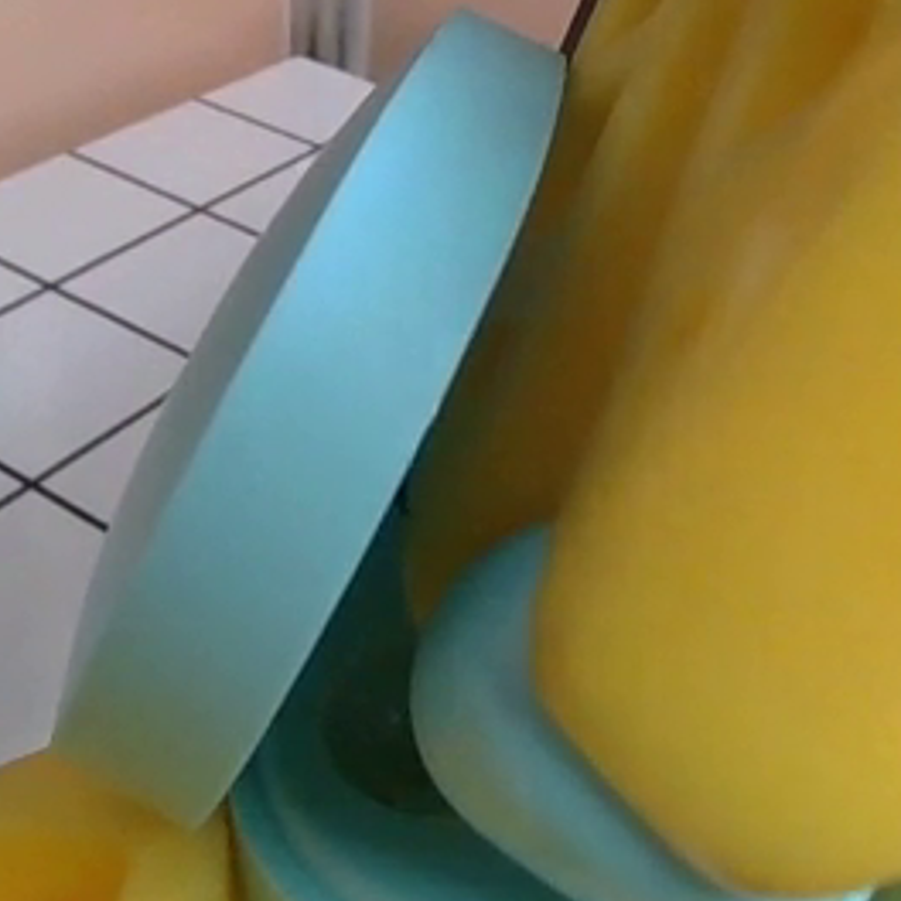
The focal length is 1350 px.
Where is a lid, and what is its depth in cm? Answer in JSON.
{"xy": [305, 401], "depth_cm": 5.9}
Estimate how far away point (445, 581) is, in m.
0.066
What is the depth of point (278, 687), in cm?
6.1
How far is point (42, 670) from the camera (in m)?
0.437
